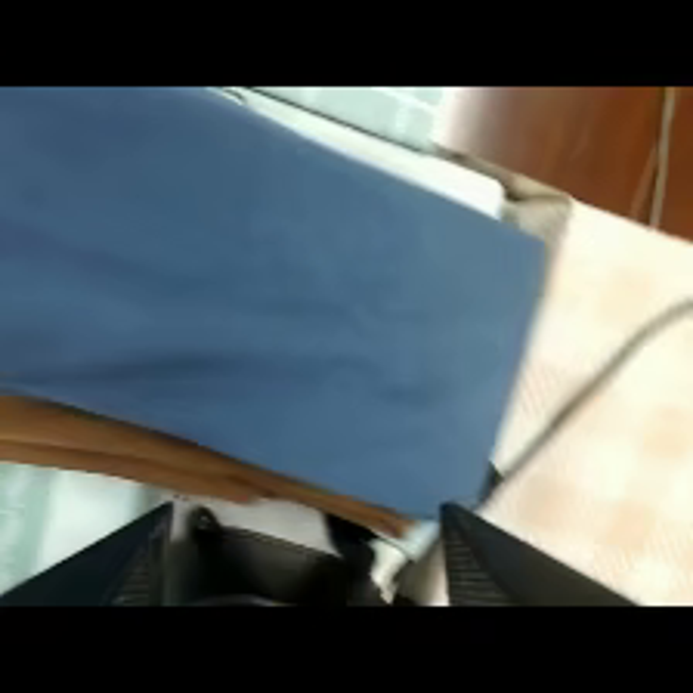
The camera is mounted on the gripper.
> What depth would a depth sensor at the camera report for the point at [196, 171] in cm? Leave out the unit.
34.4
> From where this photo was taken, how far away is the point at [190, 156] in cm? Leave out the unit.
34.3
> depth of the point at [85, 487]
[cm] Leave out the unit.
38.5
